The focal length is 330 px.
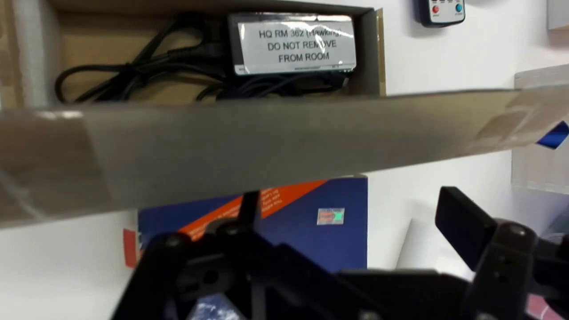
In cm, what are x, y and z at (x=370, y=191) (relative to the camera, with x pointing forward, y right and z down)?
(32.2, 8.3, 3.0)

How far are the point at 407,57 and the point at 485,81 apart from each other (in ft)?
0.367

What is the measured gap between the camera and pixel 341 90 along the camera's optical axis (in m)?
0.295

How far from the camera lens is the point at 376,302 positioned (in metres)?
0.082

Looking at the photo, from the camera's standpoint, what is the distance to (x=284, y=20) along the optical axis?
24.4cm

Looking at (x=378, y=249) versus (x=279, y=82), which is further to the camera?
(x=378, y=249)

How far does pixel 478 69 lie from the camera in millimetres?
363

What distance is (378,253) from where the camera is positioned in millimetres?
333

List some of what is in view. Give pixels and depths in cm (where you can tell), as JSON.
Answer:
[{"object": "lid panel", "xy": [249, 142]}, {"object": "labelled adapter", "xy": [293, 44], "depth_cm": 24.9}]

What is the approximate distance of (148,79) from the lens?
0.758 ft

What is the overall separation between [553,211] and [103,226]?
0.523 m

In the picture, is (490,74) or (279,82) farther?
(490,74)

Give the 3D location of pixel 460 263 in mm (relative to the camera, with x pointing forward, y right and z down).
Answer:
(366, 195, 115)

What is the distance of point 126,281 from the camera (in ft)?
0.814

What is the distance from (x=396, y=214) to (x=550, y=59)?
28.8cm

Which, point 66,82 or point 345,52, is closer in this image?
point 66,82

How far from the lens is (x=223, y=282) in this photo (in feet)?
0.382

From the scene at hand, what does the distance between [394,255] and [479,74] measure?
22.2cm
